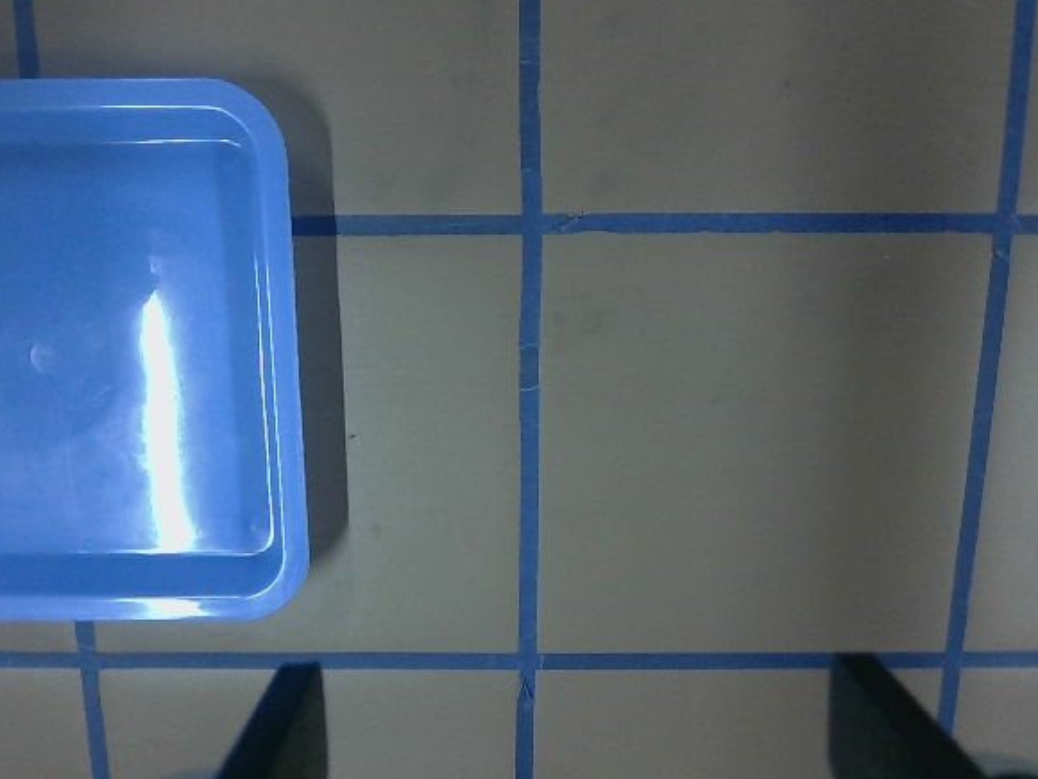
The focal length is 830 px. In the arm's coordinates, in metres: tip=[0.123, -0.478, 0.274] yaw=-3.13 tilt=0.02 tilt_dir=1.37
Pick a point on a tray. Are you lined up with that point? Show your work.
Tray: pixel (93, 342)
Going straight down, the gripper lands at: (536, 419)
Error right in the image ~ -0.227 m
Error up in the image ~ 0.047 m
Image right, in the arm's axes = (cos(yaw), sin(yaw)) = (cos(-3.13), sin(-3.13)) = (-1.000, -0.012)
Image up, in the arm's axes = (-sin(yaw), cos(yaw)) = (0.012, -1.000)
Move = error right * image right + error up * image up = -0.227 * (-1.000, -0.012) + 0.047 * (0.012, -1.000) = (0.228, -0.044) m
New position = tip + move = (0.123, -0.478) + (0.228, -0.044) = (0.351, -0.522) m
Distance to move = sqrt(0.228**2 + (-0.044)**2) = 0.232 m
Lined up (within 0.02 m)? 0.232 >= 0.02, so no
